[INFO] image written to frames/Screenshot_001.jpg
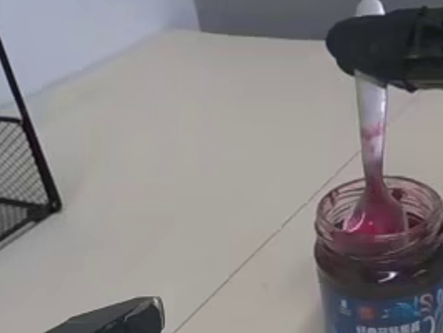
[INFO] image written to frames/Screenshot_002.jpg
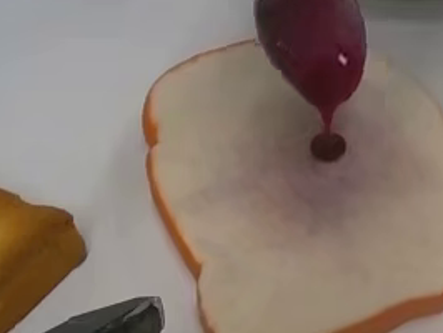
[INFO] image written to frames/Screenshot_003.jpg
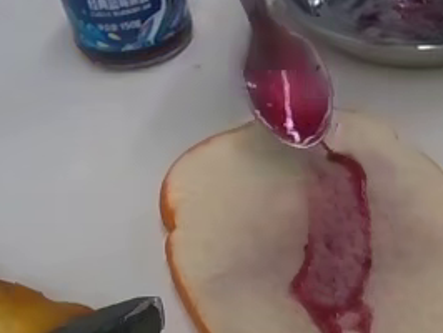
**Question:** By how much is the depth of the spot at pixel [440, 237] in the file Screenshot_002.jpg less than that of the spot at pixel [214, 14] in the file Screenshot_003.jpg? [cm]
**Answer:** 16.5cm

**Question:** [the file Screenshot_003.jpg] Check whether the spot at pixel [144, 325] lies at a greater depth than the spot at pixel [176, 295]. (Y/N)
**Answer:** N

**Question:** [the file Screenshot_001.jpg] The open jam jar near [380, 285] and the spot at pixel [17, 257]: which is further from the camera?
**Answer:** The spot at pixel [17, 257]

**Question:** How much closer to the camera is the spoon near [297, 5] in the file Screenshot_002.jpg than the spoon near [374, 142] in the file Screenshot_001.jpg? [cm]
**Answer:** 9.7cm

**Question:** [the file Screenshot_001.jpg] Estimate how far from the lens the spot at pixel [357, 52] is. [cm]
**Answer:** 25.9cm

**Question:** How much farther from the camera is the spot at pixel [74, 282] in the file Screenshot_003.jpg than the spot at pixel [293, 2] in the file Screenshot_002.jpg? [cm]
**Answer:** 6.8cm

